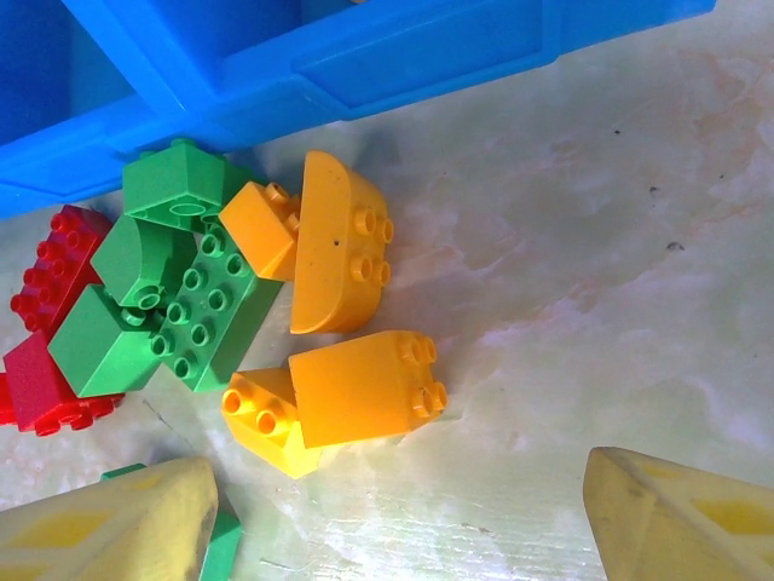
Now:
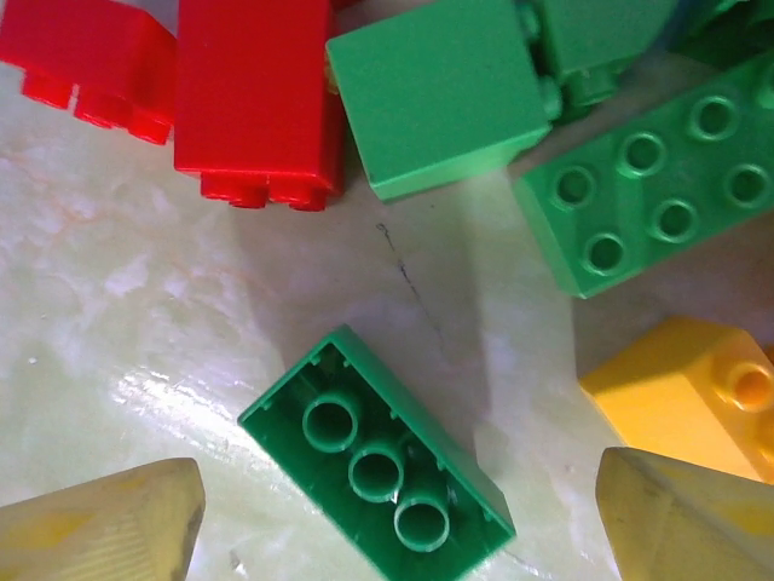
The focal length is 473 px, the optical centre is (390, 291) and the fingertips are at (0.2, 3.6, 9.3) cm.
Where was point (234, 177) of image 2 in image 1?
[41, 421]
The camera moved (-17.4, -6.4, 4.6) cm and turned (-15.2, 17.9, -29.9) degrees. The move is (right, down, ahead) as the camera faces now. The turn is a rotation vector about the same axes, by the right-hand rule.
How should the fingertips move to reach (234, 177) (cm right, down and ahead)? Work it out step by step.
In image 1: (41, 421)
Lens distortion: small
With the camera's turn undone = (41, 421) rotated by (15.2, -17.9, 29.9) degrees = (-266, 6)
Parallax in x = -266 - 234 = -500 px
Pixels from centre = -266 - 390 = -656 px
Depth = (focal length * move right - pixels from centre * move ahead) / parallax = (473 * (-17.4) - (-656) * 4.6) / (-500) = (-8230.2 - (-3017.6)) / (-500) = -5212.6 / (-500) = 10.4 cm
Right of the camera = (x - centre x) * depth / focal length = (234 - 390) * 10.4 / 473 = -3.4 cm
Down from the camera = (y - centre y) * depth / focal length = (177 - 291) * 10.4 / 473 = -2.5 cm
From the fingertips = (right, down, depth) - fingertips = (-3.4, -2.5, 10.4) - (0.2, 3.6, 9.3) = (-3.6, -6.1, 1.1) cm
Would closing now pinch that exact spot? no
